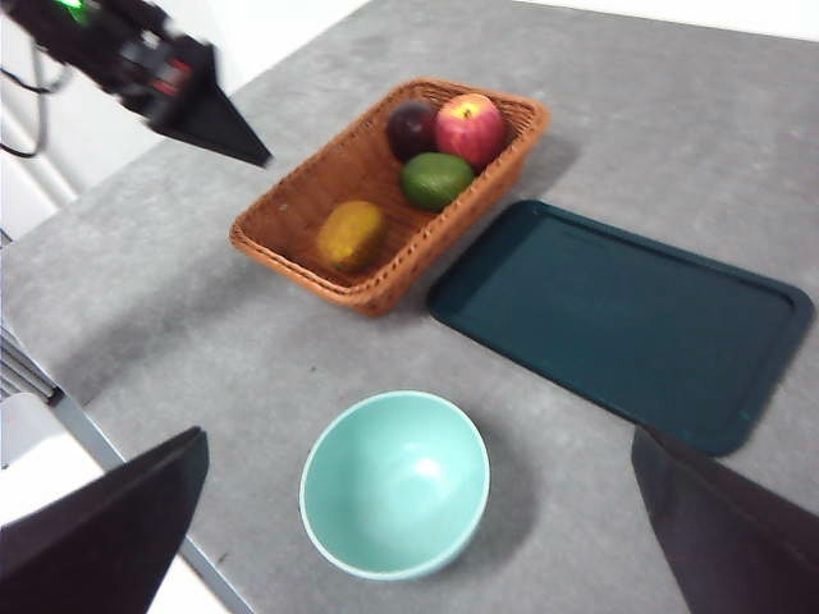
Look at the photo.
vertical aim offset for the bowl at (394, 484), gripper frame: 19.8 centimeters down
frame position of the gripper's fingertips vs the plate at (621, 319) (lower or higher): Lower
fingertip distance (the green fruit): 43.5 centimeters
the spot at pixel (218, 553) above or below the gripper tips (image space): Below
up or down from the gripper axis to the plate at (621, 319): Down
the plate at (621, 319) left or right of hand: Right
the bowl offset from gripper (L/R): 1.8 centimeters left
